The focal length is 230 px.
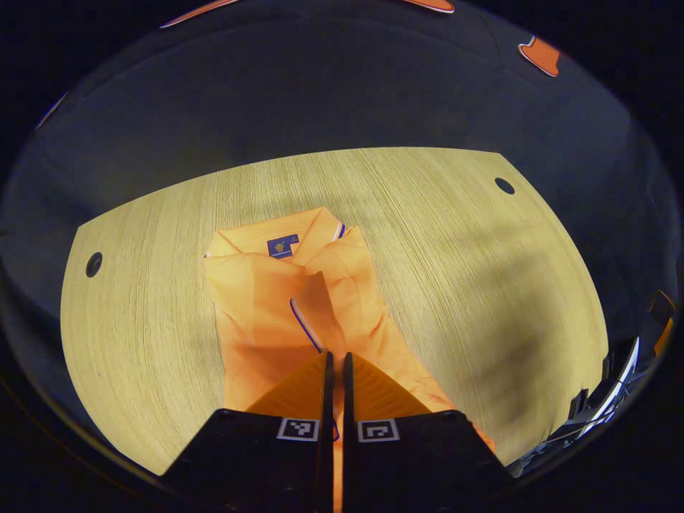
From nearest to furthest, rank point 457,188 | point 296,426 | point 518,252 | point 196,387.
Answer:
point 296,426 < point 196,387 < point 518,252 < point 457,188

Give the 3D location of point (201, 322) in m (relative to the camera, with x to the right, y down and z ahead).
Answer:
(-0.171, 0.090, 0.230)

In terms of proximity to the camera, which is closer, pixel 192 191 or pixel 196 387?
pixel 196 387

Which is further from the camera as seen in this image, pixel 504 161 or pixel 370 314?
pixel 504 161

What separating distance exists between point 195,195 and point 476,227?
0.48 m

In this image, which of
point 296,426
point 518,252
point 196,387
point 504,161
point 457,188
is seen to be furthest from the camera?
point 504,161

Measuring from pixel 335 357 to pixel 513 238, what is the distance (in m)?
0.37

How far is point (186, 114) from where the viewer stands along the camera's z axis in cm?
22.4

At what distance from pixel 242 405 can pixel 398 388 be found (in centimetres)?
18.2

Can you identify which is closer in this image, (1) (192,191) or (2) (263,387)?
(2) (263,387)

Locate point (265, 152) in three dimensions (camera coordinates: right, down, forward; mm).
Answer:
(-135, -211, 358)

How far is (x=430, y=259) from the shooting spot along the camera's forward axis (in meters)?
0.29

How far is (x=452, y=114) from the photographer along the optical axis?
33.0cm

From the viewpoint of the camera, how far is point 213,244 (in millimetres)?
271

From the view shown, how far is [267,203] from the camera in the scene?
330mm

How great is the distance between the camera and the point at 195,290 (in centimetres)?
25.0

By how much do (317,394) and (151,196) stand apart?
1.624 ft

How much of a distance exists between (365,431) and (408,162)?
1.504 feet

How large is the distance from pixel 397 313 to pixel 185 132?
0.44 metres

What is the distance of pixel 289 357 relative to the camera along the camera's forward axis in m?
0.20

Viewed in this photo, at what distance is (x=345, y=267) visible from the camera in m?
0.26

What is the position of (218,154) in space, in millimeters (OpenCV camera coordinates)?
(-215, -205, 324)

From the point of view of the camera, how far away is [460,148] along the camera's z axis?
1.473 feet
